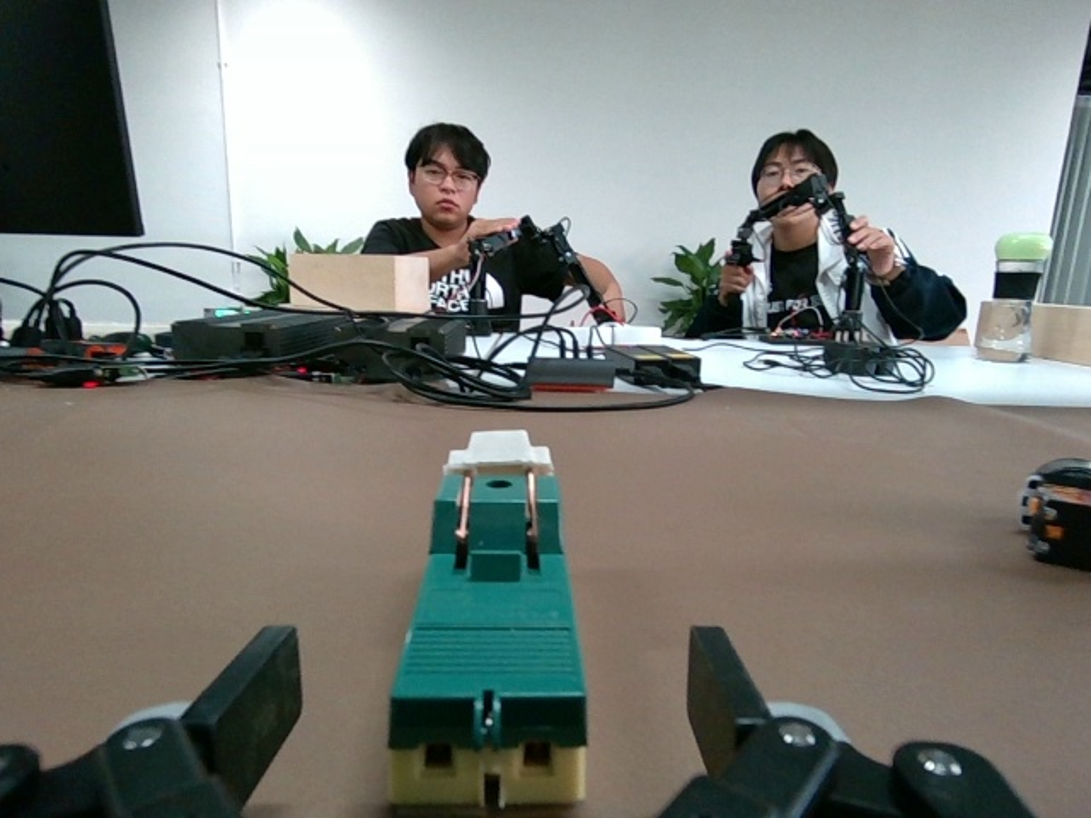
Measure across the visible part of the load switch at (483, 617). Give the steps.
Physical span ~ 4.2 cm
Opposite edges: (413, 617), (573, 617)
Span in the image = 573 - 413 = 160 px
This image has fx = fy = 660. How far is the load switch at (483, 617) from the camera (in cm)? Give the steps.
Distance from the camera = focal length * physical span / span in the image = 660 * 4.2 / 160 = 17.3 cm
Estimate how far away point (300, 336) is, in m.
0.728
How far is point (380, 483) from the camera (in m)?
0.372
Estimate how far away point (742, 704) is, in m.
0.116
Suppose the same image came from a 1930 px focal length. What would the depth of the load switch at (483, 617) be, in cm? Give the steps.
Distance from the camera = focal length * physical span / span in the image = 1930 * 4.2 / 160 = 50.7 cm
